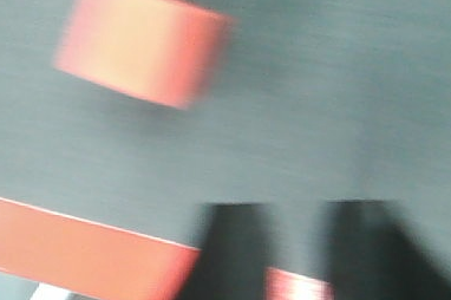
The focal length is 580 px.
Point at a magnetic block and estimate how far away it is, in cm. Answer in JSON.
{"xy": [149, 45], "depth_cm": 19.4}
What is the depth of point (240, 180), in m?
0.231
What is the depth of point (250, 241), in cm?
10.2
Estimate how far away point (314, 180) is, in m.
0.228
